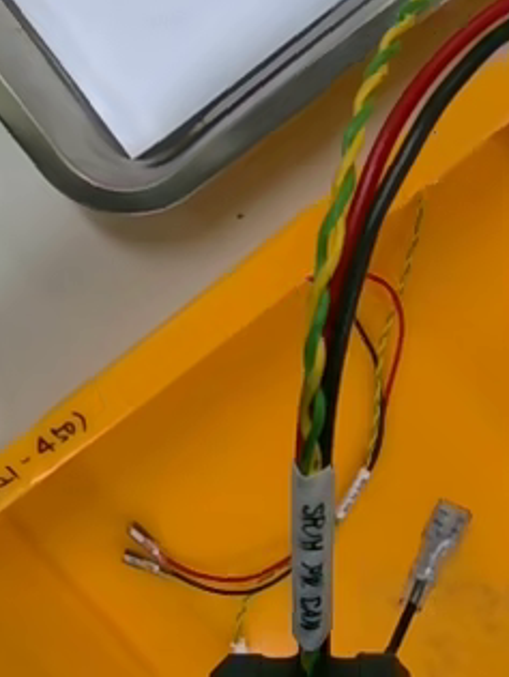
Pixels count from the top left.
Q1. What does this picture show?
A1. A black gripper holds a labelled bundle of red, black and twisted green and yellow wires over an orange bin with more wires in it, next to a metal tray.

Q2. Please identify which of the spot at pixel x=41, y=527 and the metal tray at pixel x=136, y=164 is nearest the camera.
A2. metal tray at pixel x=136, y=164

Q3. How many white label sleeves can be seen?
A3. There are two white label sleeves.

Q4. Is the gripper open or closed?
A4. Closed on the cable

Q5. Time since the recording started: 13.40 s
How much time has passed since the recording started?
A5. 13.40 s have passed since the recording started.

